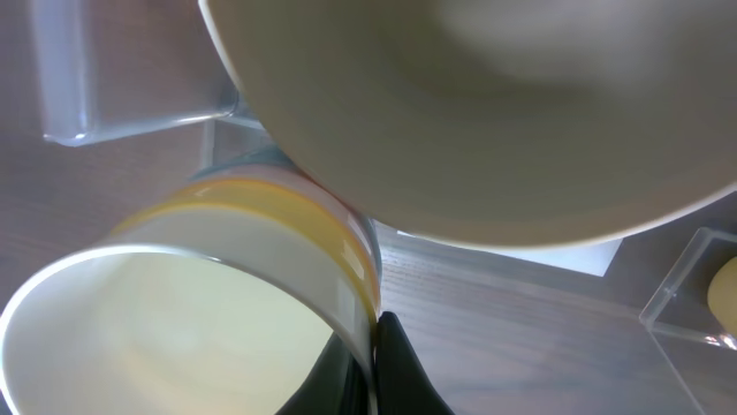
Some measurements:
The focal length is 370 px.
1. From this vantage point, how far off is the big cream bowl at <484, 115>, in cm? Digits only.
16.4
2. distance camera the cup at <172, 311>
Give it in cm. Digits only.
12.7
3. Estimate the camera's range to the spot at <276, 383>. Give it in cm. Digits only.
13.3
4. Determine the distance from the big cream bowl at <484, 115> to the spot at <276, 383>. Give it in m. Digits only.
0.136
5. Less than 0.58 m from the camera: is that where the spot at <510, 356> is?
Yes
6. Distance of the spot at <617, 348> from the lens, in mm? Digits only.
245
